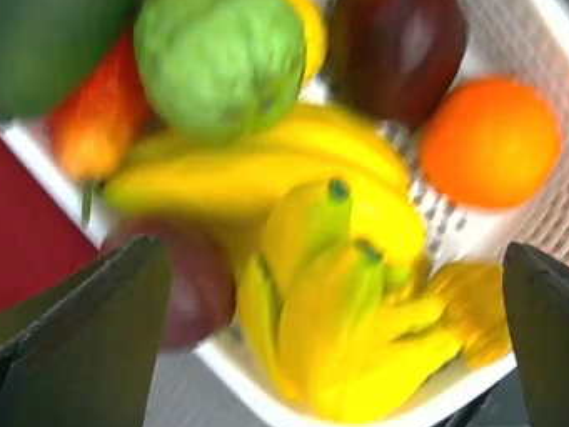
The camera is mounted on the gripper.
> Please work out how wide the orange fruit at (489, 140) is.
0.068m.
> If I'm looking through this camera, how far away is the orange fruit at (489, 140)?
0.334m.
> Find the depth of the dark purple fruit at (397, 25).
0.325m.
